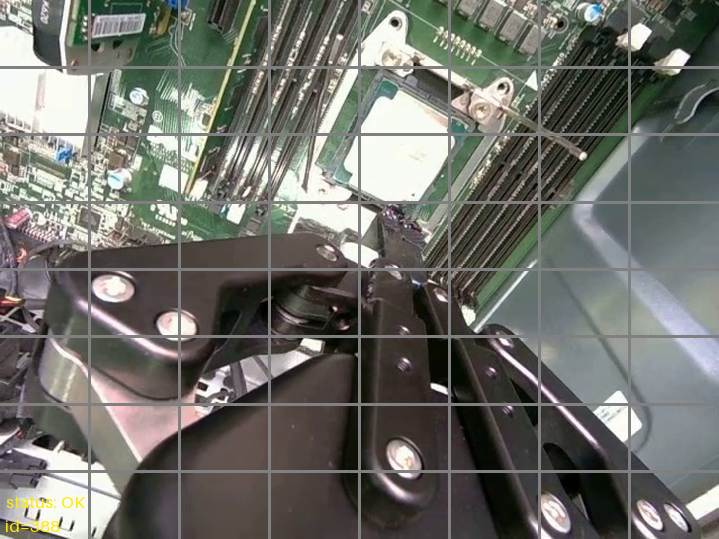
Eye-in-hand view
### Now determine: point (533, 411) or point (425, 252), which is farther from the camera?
My answer is point (425, 252).

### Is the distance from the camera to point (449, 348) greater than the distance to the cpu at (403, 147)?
no

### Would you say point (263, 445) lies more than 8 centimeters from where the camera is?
no

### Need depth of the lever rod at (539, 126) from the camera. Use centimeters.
20.4 centimeters, roughly.

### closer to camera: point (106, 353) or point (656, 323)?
I'd say point (106, 353).

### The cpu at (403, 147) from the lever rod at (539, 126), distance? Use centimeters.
Around 6.3 centimeters.

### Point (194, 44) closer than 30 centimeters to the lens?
yes

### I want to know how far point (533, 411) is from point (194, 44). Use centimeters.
Close to 19.9 centimeters.

